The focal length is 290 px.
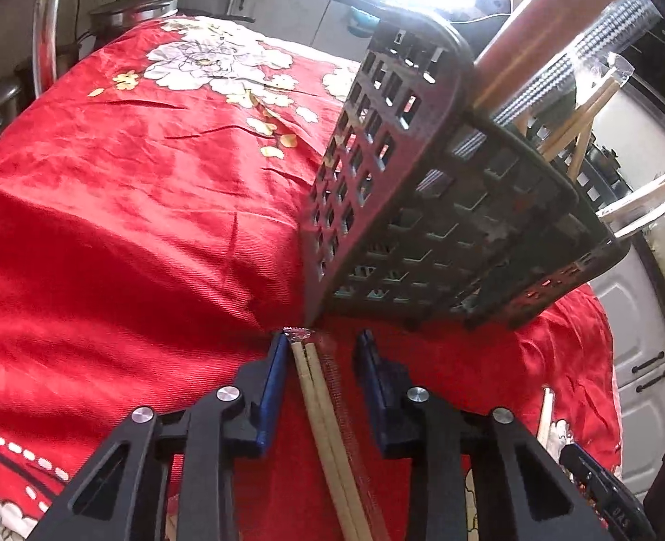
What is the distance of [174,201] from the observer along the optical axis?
0.405 feet

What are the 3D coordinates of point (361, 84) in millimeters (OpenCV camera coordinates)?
(12, -71, 93)

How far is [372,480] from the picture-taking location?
0.09m

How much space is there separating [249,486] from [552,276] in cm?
17.3

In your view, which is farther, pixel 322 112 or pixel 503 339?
pixel 322 112

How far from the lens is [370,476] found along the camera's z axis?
92mm

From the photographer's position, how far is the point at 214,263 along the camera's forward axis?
11.3cm

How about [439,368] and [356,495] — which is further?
[439,368]

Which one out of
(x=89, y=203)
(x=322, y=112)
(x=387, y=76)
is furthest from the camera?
(x=322, y=112)

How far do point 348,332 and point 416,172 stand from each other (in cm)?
8.2

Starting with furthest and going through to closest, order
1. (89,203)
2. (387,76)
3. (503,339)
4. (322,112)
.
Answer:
1. (322,112)
2. (503,339)
3. (89,203)
4. (387,76)

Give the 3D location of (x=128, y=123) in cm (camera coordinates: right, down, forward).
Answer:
(-14.1, -10.5, 14.3)

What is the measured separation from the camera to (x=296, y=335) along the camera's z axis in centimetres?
11.7

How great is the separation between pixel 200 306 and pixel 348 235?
0.06 meters

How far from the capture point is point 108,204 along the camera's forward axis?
0.10m

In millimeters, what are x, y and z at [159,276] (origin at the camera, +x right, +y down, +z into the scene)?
(-66, 2, 95)

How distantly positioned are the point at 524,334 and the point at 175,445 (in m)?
0.23

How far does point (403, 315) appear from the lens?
0.14m

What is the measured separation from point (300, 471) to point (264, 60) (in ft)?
1.18

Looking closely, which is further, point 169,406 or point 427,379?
point 427,379

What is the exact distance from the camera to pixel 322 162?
0.13m

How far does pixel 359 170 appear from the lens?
0.297 feet

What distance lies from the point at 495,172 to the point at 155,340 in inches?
4.90
